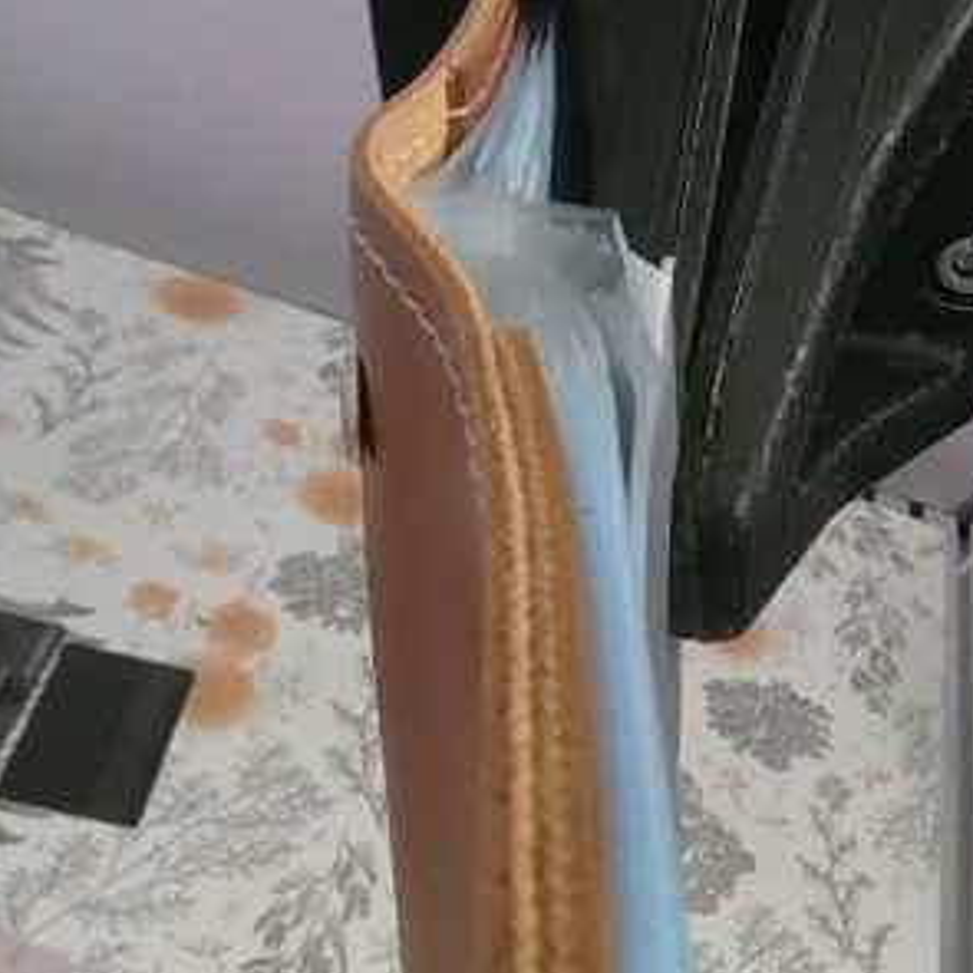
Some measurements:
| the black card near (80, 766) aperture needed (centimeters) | 4.9 |
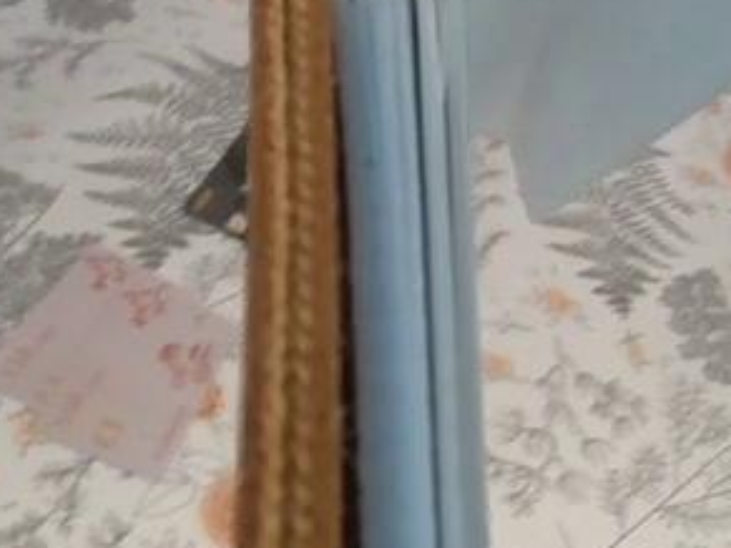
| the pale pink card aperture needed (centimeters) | 8.0 |
